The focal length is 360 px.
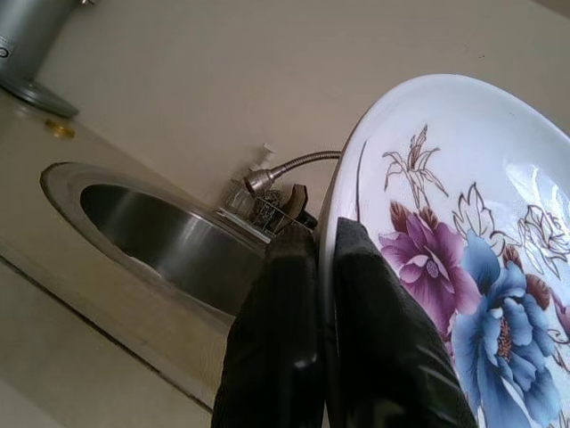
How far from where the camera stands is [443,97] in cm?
14.4

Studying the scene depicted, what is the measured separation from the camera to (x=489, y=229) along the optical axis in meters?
0.157

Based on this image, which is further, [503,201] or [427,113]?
[503,201]

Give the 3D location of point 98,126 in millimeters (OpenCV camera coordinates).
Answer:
(-451, -199, 877)

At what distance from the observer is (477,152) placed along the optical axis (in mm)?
162

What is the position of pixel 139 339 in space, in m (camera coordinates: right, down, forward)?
(-0.090, 0.082, 0.224)

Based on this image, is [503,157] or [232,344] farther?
[503,157]

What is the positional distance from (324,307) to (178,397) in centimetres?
19.1

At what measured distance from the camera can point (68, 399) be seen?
230 millimetres

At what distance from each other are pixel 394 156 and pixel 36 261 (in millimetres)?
235

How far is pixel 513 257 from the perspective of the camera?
15.6cm

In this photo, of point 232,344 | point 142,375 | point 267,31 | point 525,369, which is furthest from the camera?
point 267,31

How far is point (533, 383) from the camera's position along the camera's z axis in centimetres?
12.5

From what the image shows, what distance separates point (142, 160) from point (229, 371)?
0.872 m

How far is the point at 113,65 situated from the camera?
0.876m

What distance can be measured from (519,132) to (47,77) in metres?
1.054

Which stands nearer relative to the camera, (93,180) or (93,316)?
(93,316)

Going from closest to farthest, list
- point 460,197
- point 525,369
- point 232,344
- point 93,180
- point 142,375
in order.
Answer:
point 232,344, point 525,369, point 460,197, point 142,375, point 93,180

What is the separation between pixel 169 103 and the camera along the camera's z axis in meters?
0.855

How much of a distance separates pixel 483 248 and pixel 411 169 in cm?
4.7

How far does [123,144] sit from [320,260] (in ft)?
2.941

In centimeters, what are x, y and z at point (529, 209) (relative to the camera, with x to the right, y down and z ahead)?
(11.6, 0.1, 16.8)

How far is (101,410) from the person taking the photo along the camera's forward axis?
0.744 ft
